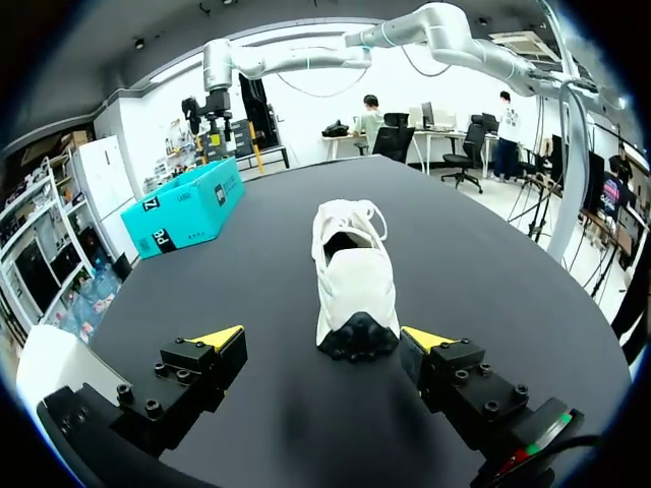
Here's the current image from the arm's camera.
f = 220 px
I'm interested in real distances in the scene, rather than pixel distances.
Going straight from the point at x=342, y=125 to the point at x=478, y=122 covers seven feet.
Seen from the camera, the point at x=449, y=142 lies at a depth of ten feet.
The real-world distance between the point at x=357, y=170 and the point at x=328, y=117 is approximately eight feet.
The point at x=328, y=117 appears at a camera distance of nine feet.
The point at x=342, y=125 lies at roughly eight feet from the camera.
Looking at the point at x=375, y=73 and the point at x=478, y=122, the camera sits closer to the point at x=478, y=122.
